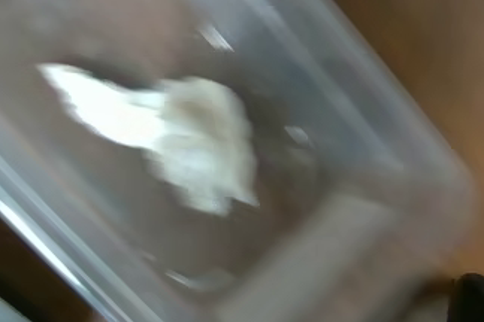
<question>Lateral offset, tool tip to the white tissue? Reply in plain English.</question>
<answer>The arm's lateral step to align the jaws with the white tissue is 0.7 inches to the left.</answer>
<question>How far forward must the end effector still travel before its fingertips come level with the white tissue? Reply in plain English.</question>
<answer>Along the gripper's pointing direction, the white tissue lies ahead of the fingertips by 6.6 inches.</answer>
